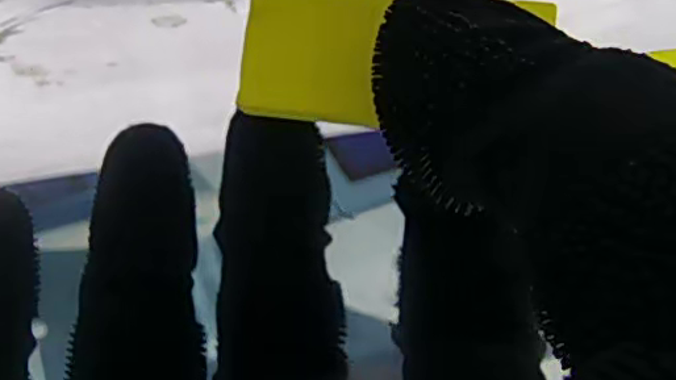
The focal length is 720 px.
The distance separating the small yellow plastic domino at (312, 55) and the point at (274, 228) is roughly 1.3 inches.
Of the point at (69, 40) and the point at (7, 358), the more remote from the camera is the point at (69, 40).
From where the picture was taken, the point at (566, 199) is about 2.7 inches away.
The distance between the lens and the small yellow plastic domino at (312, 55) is 4.6 inches.
